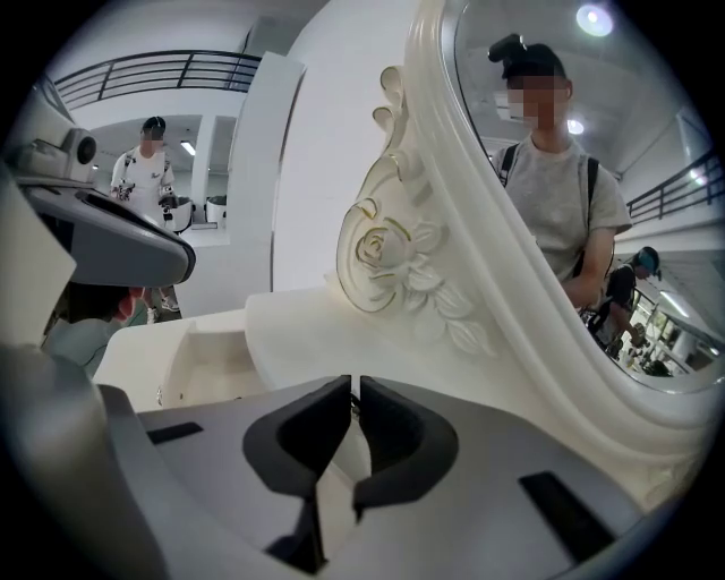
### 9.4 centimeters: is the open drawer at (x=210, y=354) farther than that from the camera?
Yep

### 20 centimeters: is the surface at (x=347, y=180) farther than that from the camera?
Yep

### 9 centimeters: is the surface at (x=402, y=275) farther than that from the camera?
Yep

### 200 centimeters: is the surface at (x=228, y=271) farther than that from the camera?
Nope

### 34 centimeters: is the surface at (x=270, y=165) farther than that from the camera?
Yep

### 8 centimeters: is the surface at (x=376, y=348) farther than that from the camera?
Yep

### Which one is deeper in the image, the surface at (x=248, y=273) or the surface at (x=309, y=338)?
The surface at (x=248, y=273)

